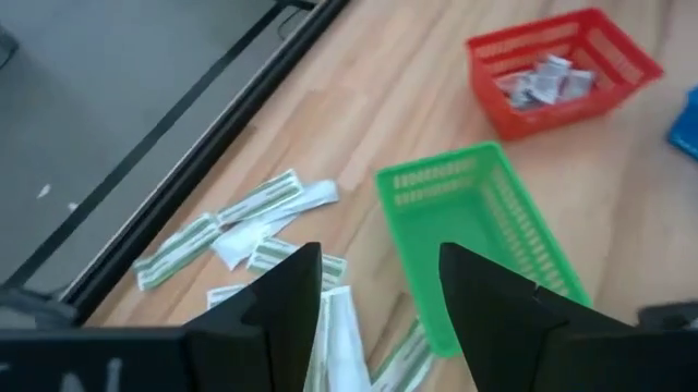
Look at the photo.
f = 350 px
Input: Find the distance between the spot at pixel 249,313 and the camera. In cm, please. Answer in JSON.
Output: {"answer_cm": 6.3}
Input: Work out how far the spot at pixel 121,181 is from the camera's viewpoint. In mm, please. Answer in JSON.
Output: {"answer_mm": 1312}
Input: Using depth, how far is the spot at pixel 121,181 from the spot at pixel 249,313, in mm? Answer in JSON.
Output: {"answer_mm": 1511}
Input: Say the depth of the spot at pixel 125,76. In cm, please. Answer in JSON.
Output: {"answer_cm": 156.6}
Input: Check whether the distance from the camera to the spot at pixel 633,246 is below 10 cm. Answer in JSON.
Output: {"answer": false}
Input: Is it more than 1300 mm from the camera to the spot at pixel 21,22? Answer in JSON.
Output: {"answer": true}
